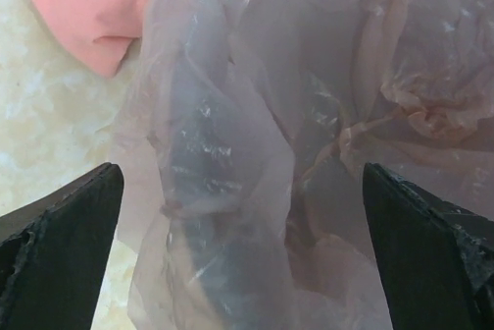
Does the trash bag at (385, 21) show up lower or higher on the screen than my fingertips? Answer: Higher.
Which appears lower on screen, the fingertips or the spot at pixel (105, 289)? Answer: The spot at pixel (105, 289).
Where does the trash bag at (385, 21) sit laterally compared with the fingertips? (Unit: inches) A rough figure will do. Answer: Right 4 in.
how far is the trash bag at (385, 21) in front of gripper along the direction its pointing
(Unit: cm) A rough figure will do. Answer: 15 cm.
